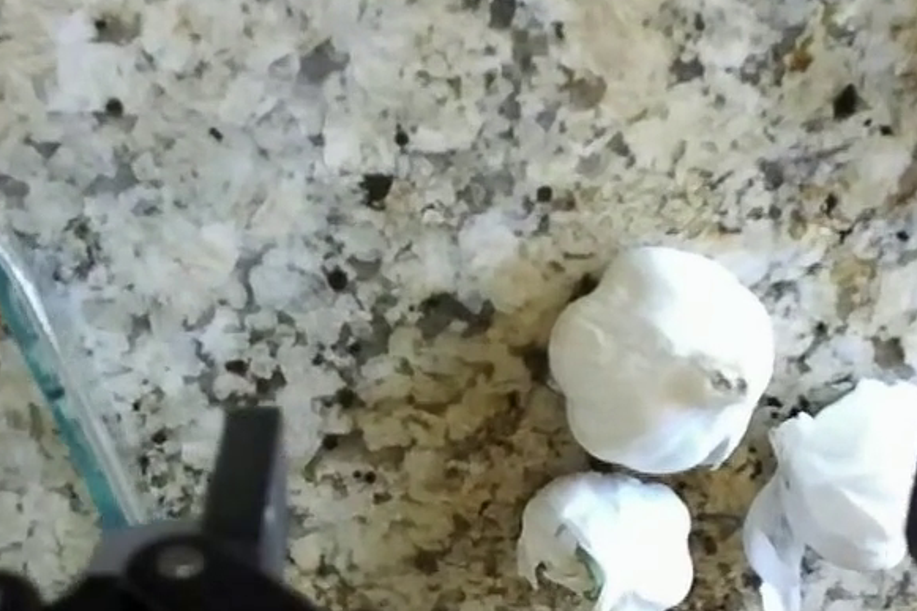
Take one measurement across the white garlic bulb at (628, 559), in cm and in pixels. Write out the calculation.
True size ≈ 5.1 cm
Edges: (543, 489), (679, 602)
Size in the image = √((679 - 543)² + (602 - 489)²) = 177 px
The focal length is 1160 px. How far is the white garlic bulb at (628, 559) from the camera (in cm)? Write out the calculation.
Distance from the camera = focal length × true size / size in the image = 1160 × 5.1 / 177 = 33.4 cm
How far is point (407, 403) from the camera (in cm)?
34.3
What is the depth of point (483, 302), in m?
0.331
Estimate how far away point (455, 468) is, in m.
0.353
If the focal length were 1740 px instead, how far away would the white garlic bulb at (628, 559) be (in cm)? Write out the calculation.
Distance from the camera = focal length × true size / size in the image = 1740 × 5.1 / 177 = 50.1 cm
